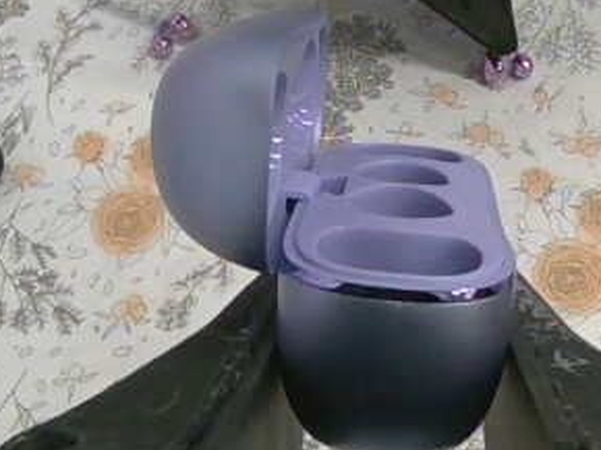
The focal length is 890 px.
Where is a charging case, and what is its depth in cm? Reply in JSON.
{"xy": [361, 220], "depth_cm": 10.5}
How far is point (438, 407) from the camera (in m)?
0.098
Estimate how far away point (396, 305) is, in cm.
9.2
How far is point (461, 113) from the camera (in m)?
0.510
